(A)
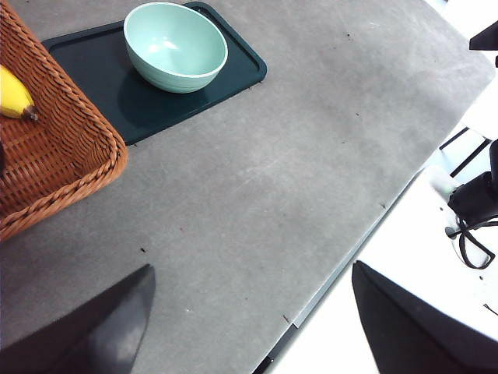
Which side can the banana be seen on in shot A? Left.
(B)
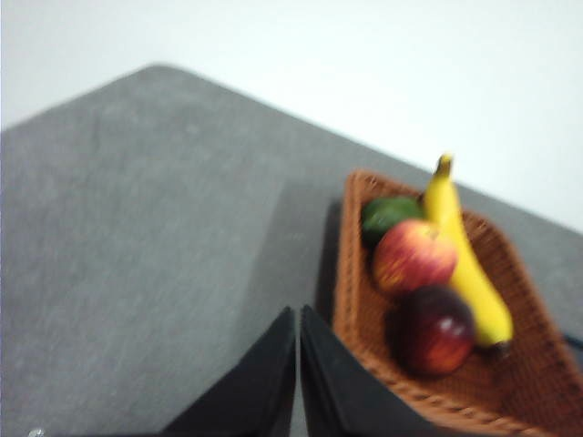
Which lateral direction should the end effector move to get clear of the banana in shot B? Left.
